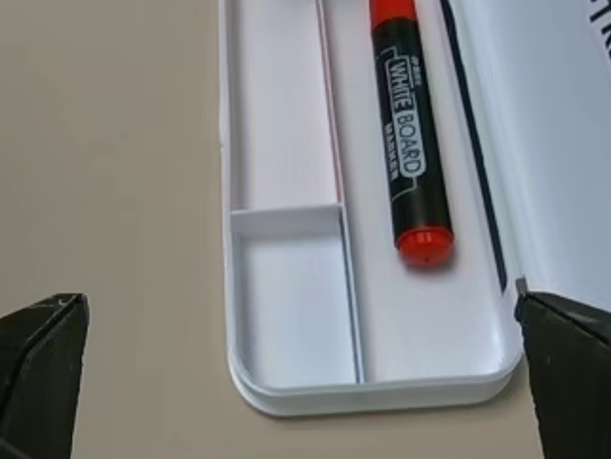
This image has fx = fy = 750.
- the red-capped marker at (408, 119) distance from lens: 24.9 cm
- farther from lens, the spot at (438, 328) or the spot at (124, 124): The spot at (124, 124)
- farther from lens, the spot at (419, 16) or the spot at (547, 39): The spot at (419, 16)
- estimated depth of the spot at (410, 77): 25.9 cm
